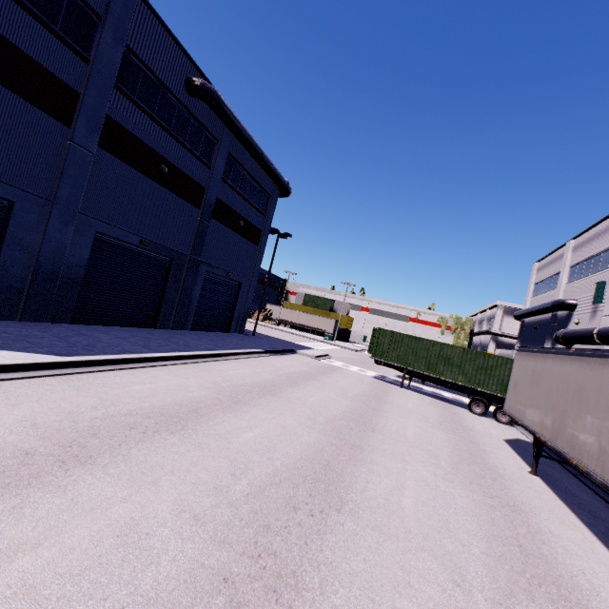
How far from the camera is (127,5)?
12977mm

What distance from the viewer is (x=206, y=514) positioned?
14.4 ft

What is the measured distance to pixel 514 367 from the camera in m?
12.8

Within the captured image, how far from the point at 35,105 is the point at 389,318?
2639 inches

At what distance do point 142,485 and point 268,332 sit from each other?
3494cm

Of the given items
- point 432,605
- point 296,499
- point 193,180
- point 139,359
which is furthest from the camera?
point 193,180

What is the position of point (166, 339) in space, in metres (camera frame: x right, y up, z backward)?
(-7.15, -1.79, -15.73)

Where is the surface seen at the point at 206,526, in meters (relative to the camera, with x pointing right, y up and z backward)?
(-1.35, -3.04, -4.17)

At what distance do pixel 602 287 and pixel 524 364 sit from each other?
14731mm

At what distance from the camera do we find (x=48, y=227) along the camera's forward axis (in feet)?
39.6

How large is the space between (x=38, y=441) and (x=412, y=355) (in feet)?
62.8

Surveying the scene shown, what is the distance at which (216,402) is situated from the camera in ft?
29.7

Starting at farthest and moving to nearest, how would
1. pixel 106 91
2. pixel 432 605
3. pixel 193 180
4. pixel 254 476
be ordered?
pixel 193 180, pixel 106 91, pixel 254 476, pixel 432 605

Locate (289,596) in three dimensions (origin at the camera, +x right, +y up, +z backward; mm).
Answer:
(-167, -3307, -3453)

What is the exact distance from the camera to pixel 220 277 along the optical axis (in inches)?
938

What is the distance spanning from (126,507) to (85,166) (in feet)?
45.8

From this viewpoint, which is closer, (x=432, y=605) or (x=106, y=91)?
(x=432, y=605)

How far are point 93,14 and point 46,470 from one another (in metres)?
16.6

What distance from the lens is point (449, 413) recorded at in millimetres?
16062

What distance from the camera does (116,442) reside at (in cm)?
569

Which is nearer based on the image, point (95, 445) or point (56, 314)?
point (95, 445)

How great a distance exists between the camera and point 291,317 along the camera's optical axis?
6178cm

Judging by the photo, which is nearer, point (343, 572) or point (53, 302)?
point (343, 572)
